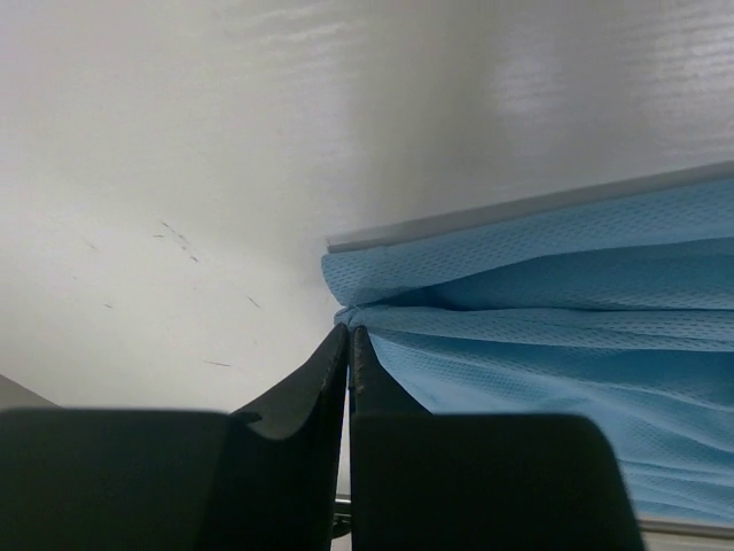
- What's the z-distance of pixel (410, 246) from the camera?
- Pixel (410, 246) sits about 13.6 centimeters away.
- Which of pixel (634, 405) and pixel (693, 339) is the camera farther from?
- Pixel (634, 405), I'd say.
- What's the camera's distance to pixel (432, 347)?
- About 15.7 centimeters.
